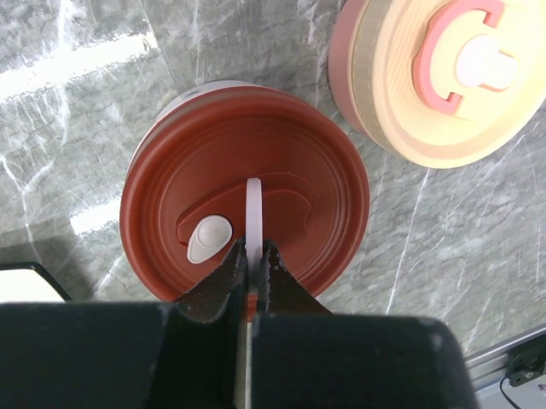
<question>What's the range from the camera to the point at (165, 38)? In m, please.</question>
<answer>0.188 m.</answer>
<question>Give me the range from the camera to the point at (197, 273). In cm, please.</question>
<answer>About 15.5 cm.</answer>
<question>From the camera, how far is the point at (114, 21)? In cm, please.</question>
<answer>It's about 18.0 cm away.</answer>
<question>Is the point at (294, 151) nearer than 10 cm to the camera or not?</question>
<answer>No.</answer>
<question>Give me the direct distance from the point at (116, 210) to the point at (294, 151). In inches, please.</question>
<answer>~5.6 in</answer>
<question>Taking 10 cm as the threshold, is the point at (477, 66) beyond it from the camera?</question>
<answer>Yes.</answer>
